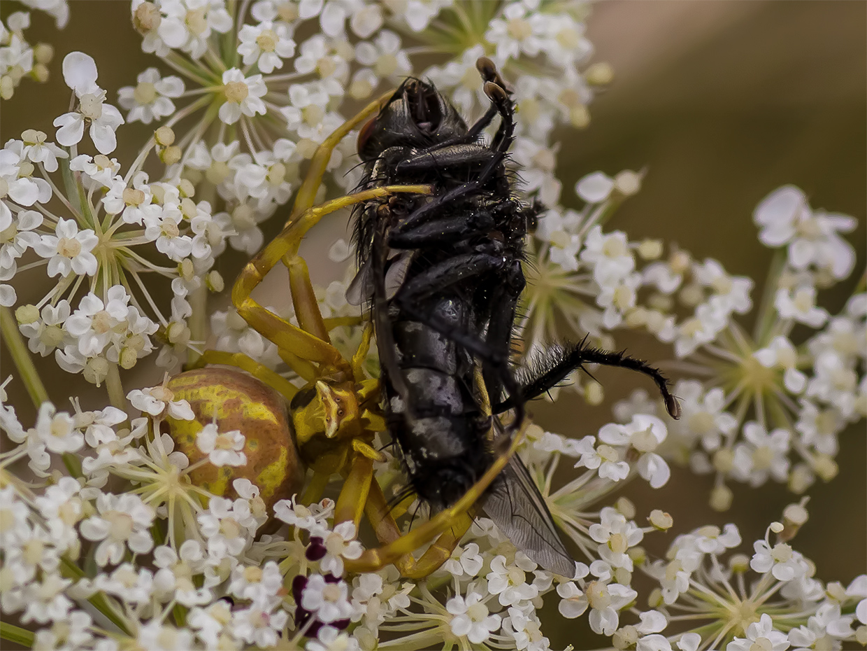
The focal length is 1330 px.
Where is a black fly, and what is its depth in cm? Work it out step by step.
Location: (457, 304)
Edges: (415, 79), (537, 561)
Apparent size = √((537 - 415)² + (561 - 79)²) = 497 px
True size ≈ 1.1 cm
Distance from the camera = focal length · true size / apparent size = 1330 · 1.1 / 497 = 2.9 cm
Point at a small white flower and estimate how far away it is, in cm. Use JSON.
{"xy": [87, 107], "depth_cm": 3.1}
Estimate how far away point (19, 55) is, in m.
0.033
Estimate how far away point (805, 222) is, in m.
0.040
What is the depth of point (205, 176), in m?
0.034
